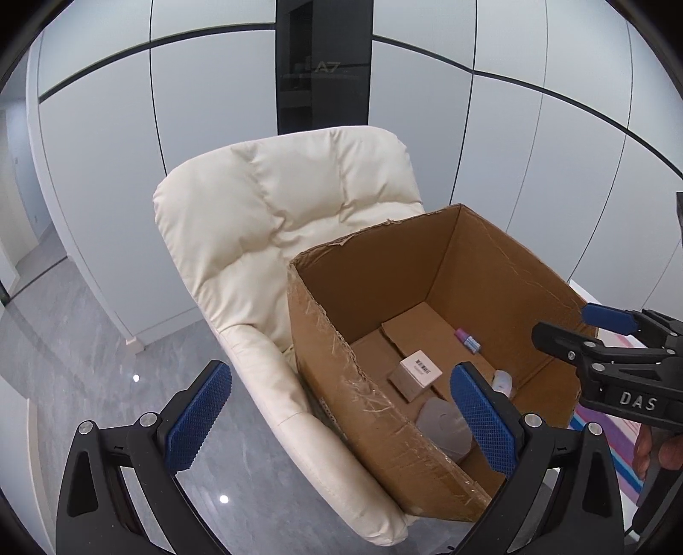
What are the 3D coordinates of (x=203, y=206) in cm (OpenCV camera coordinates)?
(-18.3, -10.9, 30.6)

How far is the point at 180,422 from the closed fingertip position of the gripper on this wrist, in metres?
0.084

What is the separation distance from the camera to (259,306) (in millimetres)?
357

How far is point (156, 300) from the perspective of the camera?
0.804 metres

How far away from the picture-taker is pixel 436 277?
18.10 inches

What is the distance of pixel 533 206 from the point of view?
41.54 inches

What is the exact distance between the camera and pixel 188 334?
93.0 cm

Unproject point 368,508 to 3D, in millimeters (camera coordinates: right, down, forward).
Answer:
(25, 193, 169)

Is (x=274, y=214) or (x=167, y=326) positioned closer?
(x=274, y=214)

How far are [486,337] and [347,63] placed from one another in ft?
3.122

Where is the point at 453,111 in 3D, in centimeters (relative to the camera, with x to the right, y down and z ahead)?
(59.8, -93.3, 105.9)

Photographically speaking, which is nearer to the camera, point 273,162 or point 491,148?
point 273,162

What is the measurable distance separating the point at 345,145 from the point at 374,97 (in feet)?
1.961

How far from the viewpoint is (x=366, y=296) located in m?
0.358

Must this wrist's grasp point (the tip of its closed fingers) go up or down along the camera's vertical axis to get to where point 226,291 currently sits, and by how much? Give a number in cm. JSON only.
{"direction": "up", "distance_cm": 3.0}

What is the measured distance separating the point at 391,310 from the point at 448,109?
122.3cm

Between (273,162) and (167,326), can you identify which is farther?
(167,326)

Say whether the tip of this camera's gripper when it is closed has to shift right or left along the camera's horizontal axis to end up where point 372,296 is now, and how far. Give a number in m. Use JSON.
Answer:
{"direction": "right", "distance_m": 0.047}

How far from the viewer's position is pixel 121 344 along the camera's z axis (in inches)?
33.26

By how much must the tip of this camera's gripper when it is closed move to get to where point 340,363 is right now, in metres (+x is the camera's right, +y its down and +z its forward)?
(0.001, 0.021, 0.057)

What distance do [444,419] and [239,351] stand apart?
0.928 ft

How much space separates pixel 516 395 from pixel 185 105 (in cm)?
101.4

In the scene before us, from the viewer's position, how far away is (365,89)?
772 millimetres

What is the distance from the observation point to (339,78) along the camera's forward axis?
0.698 m

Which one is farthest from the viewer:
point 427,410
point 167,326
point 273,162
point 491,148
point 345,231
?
point 491,148

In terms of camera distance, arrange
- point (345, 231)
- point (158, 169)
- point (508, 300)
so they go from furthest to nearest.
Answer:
point (158, 169), point (345, 231), point (508, 300)

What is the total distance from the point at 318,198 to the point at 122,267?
2.372 ft
